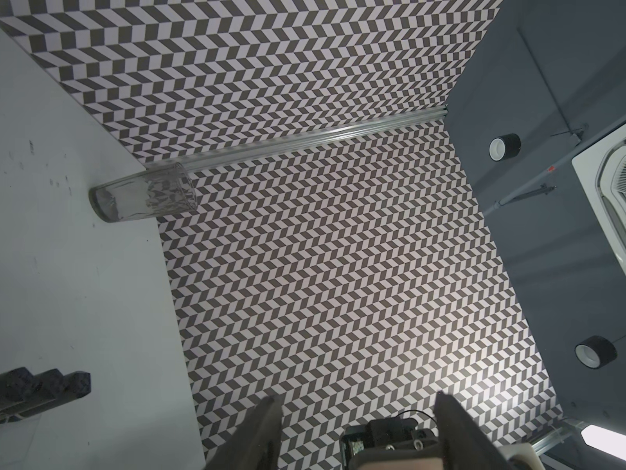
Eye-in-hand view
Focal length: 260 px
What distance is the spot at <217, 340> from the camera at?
Looking through the camera, the spot at <217, 340> is about 69.0 cm away.
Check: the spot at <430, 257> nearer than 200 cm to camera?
Yes.
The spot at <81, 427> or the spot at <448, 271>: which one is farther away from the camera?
Of the spot at <81, 427> and the spot at <448, 271>, the more distant from the viewpoint is the spot at <448, 271>.
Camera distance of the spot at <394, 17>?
The camera depth at the spot at <394, 17> is 57.0 cm.
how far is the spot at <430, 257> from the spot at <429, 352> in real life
From the spot at <429, 352> to the spot at <430, 257> it is 26.2 cm.
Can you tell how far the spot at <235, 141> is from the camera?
Relative to the camera, the spot at <235, 141> sits at a depth of 79.4 cm.
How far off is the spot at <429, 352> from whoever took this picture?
The spot at <429, 352> appears at a camera distance of 69.4 cm.
